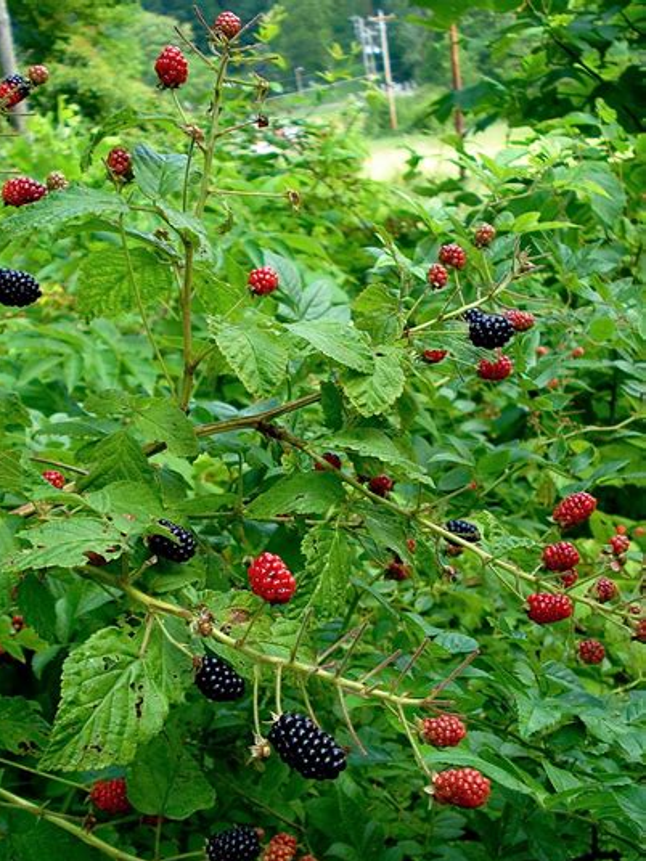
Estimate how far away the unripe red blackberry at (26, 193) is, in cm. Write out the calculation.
Opposite edges: (1, 198), (45, 186)
Physical span ≈ 1.9 cm
Apparent span = √((45 − 1)² + (198 − 186)²) = 46 px
Focal length ≈ 980 px
Distance from the camera = focal length × physical span ÷ apparent span = 980 × 1.9 ÷ 46 = 40.5 cm
